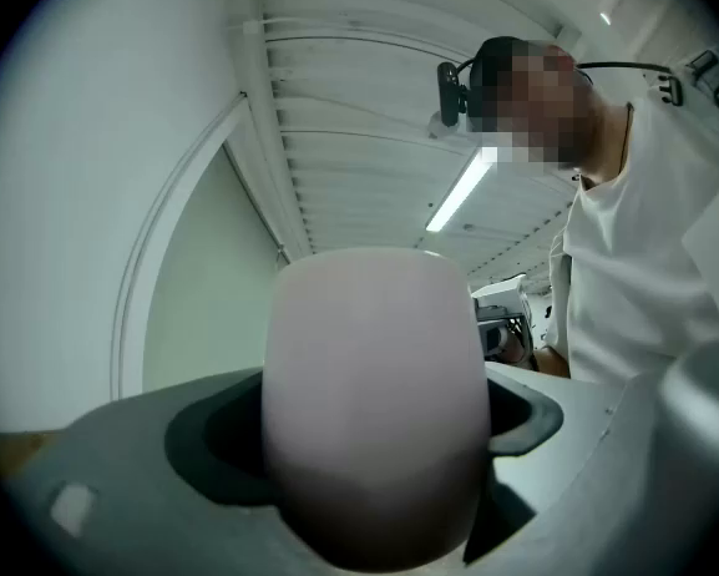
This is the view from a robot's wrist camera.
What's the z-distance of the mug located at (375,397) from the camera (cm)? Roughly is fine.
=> 7 cm from the camera.
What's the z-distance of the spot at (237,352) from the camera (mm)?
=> 1503 mm or so.
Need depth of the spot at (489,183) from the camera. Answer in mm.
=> 1714 mm or so.
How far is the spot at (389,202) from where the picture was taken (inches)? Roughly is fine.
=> It's about 85 in away.
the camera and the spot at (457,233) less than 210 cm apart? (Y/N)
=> N
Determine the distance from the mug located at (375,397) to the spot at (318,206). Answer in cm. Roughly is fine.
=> About 251 cm apart.
